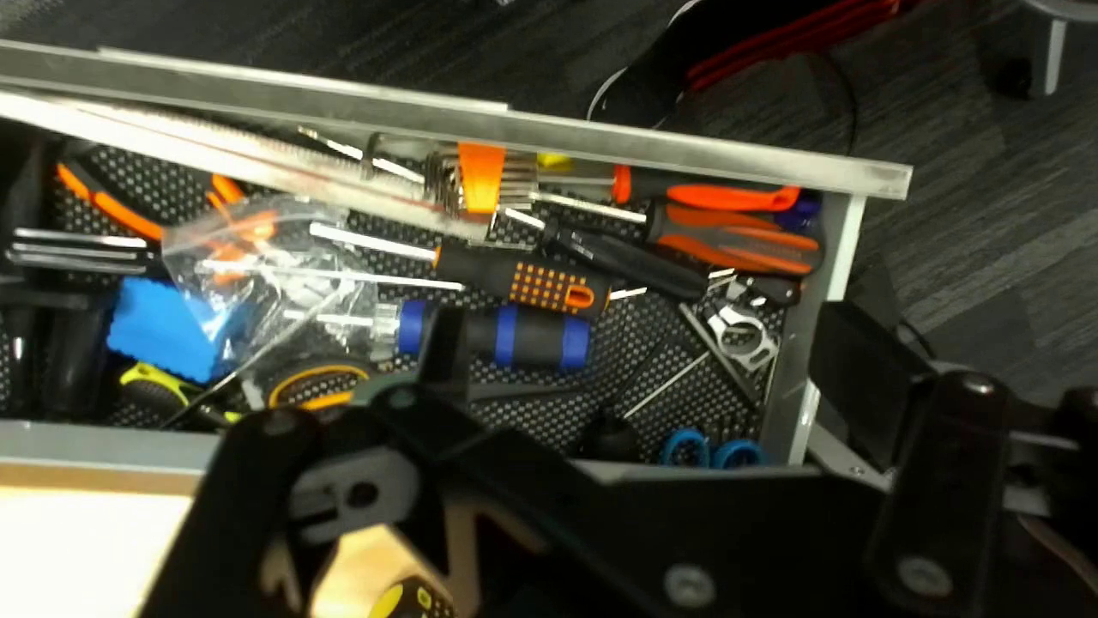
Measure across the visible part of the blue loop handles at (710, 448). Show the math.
True span: about 6.4 cm
Endpoints: (663, 445), (762, 453)
Span in the image = sqrt((762 - 663)^2 + (453 - 445)^2) = 99 px
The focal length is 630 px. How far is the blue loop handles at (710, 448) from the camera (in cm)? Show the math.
Distance from the camera = focal length * true span / span in the image = 630 * 6.4 / 99 = 40.7 cm
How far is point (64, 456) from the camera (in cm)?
30.4
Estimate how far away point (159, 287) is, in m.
0.349
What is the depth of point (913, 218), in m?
1.254
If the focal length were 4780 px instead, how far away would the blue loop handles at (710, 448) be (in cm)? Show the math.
Distance from the camera = focal length * true span / span in the image = 4780 * 6.4 / 99 = 309.0 cm
